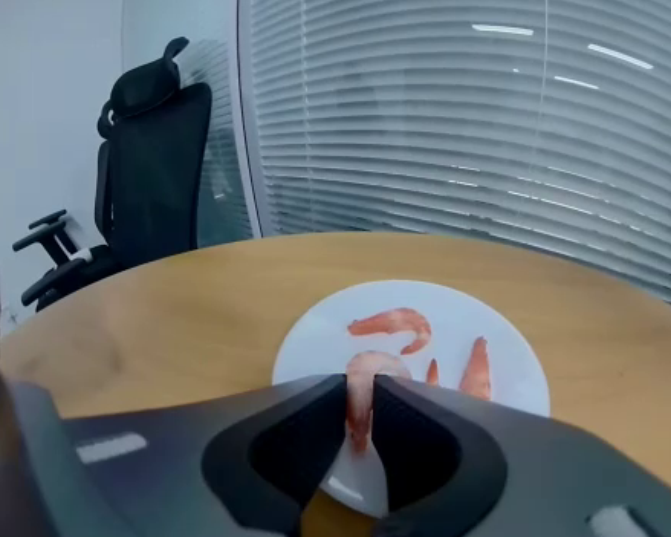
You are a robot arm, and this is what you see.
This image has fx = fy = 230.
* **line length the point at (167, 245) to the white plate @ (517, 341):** 27.1in
